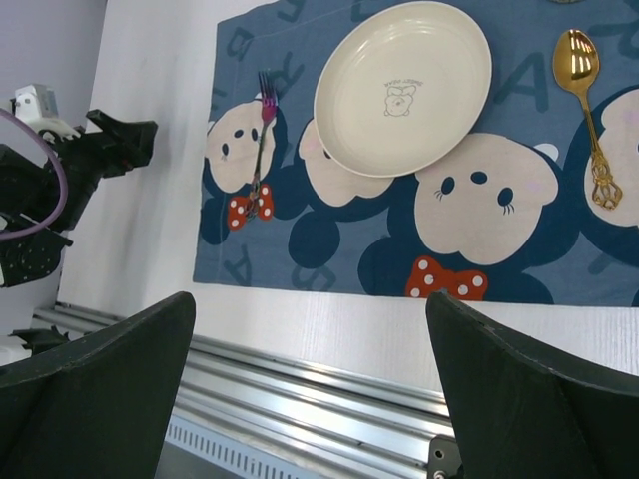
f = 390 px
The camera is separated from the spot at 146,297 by 63 cm.
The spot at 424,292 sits 40 cm from the camera.
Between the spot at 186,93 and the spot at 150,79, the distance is 12 cm.
